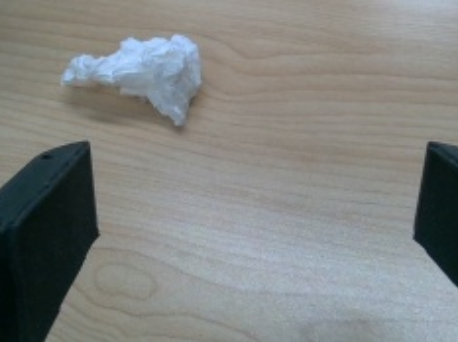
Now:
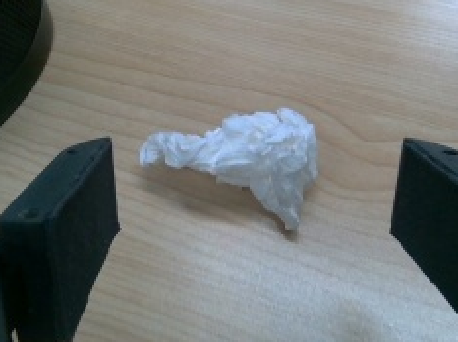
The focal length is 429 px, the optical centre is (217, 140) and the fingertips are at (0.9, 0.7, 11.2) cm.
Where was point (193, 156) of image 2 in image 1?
[95, 68]
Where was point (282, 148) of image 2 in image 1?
[164, 58]
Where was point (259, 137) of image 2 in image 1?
[147, 52]
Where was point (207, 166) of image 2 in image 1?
[106, 76]
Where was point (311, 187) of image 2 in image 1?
[198, 94]
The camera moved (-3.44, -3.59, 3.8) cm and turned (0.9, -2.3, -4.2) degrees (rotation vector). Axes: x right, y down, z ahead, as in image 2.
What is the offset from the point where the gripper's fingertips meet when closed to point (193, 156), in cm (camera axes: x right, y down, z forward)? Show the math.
In image 1: (95, 68)
Lens distortion: small
With the camera's turn undone = (95, 68) rotated by (-0.9, 2.3, 4.2) degrees = (119, 68)
Disparity in y = 68 − 156 = -88 px
Pixels from centre = 68 − 140 = -72 px
Depth = (focal length × move down − pixels from centre × move ahead) / disparity = (429 × (-3.59) − (-72) × 3.8) / (-88) = (-1540.11 − (-273.6)) / (-88) = -1266.51 / (-88) = 14.4 cm
Right of the camera = (x − centre x) × depth / focal length = (193 − 217) × 14.4 / 429 = -0.8 cm
Down from the camera = (y − centre y) × depth / focal length = (156 − 140) × 14.4 / 429 = 0.5 cm
From the fingertips = (right, down, depth) − fingertips = (-0.8, 0.5, 14.4) − (0.9, 0.7, 11.2) = (-1.7, -0.2, 3.2) cm
Is that point where the fingertips would close? no
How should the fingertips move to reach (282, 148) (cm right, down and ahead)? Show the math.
In image 1: (164, 58)
Lens distortion: small
With the camera's turn undone = (164, 58) rotated by (-0.9, 2.3, 4.2) degrees = (187, 62)
Disparity in x = 187 − 282 = -95 px
Pixels from centre = 187 − 217 = -30 px
Depth = (focal length × move right − pixels from centre × move ahead) / disparity = (429 × (-3.44) − (-30) × 3.8) / (-95) = (-1475.76 − (-114)) / (-95) = -1361.76 / (-95) = 14.3 cm
Right of the camera = (x − centre x) × depth / focal length = (282 − 217) × 14.3 / 429 = 2.2 cm
Down from the camera = (y − centre y) × depth / focal length = (148 − 140) × 14.3 / 429 = 0.3 cm
From the fingertips = (right, down, depth) − fingertips = (2.2, 0.3, 14.3) − (0.9, 0.7, 11.2) = (1.3, -0.4, 3.1) cm
Is that point where the fingertips would close? no
